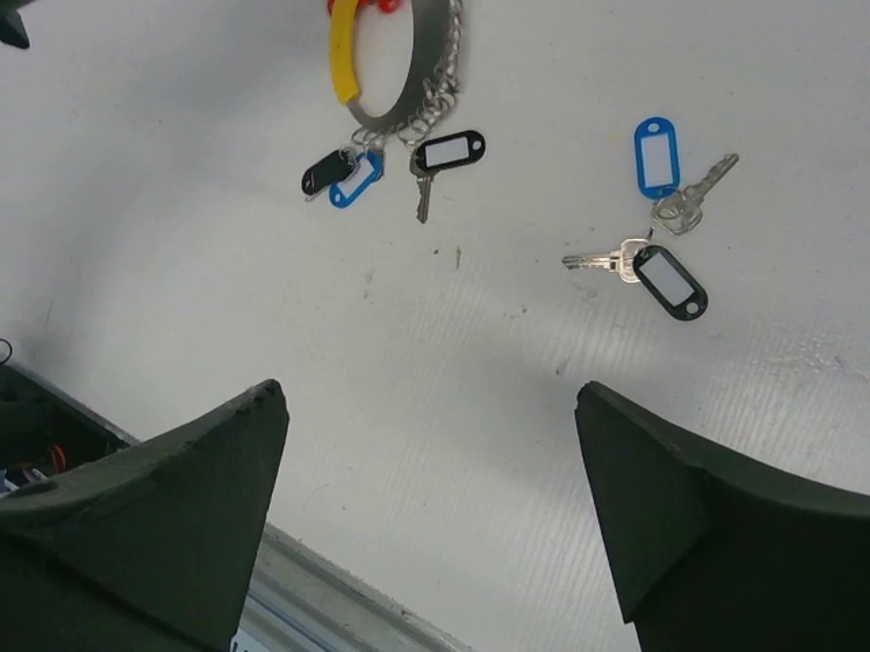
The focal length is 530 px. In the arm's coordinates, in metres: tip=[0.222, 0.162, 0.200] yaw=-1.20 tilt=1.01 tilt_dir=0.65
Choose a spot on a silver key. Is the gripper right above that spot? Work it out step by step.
Silver key: pixel (617, 261)
Going straight down, the gripper lands at: (558, 378)
Error right in the picture ≈ 0.036 m
Error up in the picture ≈ 0.069 m
Picture right, in the arm's axes = (cos(yaw), sin(yaw)) = (cos(-1.20), sin(-1.20)) = (0.362, -0.932)
Picture up, in the arm's axes = (-sin(yaw), cos(yaw)) = (0.932, 0.362)
Move = error right × picture right + error up × picture up = 0.036 × (0.362, -0.932) + 0.069 × (0.932, 0.362) = (0.077, -0.009) m
New position = tip + move = (0.222, 0.162) + (0.077, -0.009) = (0.299, 0.153) m
Distance to move = √(0.077² + (-0.009)²) = 0.078 m
Lined up (within 0.02 m)? 0.078 ≥ 0.02, so no
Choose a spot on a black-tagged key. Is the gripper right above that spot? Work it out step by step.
Black-tagged key: pixel (669, 281)
Going straight down, the gripper lands at: (558, 378)
Error right in the picture ≈ 0.063 m
Error up in the picture ≈ 0.055 m
Picture right, in the arm's axes = (cos(yaw), sin(yaw)) = (cos(-1.20), sin(-1.20)) = (0.362, -0.932)
Picture up, in the arm's axes = (-sin(yaw), cos(yaw)) = (0.932, 0.362)
Move = error right × picture right + error up × picture up = 0.063 × (0.362, -0.932) + 0.055 × (0.932, 0.362) = (0.074, -0.039) m
New position = tip + move = (0.222, 0.162) + (0.074, -0.039) = (0.296, 0.123) m
Distance to move = √(0.074² + (-0.039)²) = 0.084 m
Lined up (within 0.02 m)? 0.084 ≥ 0.02, so no
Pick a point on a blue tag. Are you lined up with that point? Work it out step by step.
Blue tag: pixel (657, 156)
Going straight down, the gripper lands at: (558, 378)
Error right in the picture ≈ 0.059 m
Error up in the picture ≈ 0.127 m
Picture right, in the arm's axes = (cos(yaw), sin(yaw)) = (cos(-1.20), sin(-1.20)) = (0.362, -0.932)
Picture up, in the arm's axes = (-sin(yaw), cos(yaw)) = (0.932, 0.362)
Move = error right × picture right + error up × picture up = 0.059 × (0.362, -0.932) + 0.127 × (0.932, 0.362) = (0.140, -0.009) m
New position = tip + move = (0.222, 0.162) + (0.140, -0.009) = (0.362, 0.153) m
Distance to move = √(0.140² + (-0.009)²) = 0.140 m
Lined up (within 0.02 m)? 0.140 ≥ 0.02, so no
